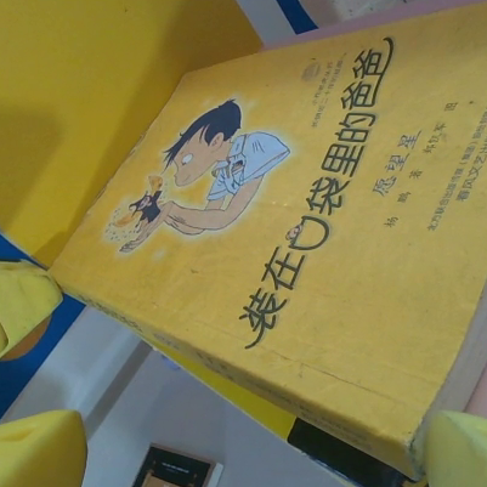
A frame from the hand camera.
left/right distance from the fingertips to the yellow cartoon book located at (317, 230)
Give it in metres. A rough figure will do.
0.02 metres right to line up with the yellow cartoon book located at (317, 230).
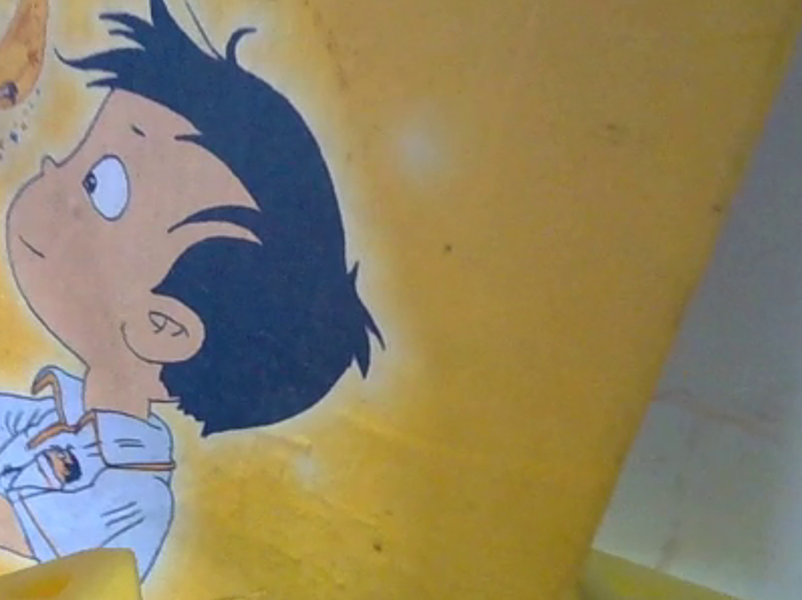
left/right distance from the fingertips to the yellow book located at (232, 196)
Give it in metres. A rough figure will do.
0.01 metres left to line up with the yellow book located at (232, 196).
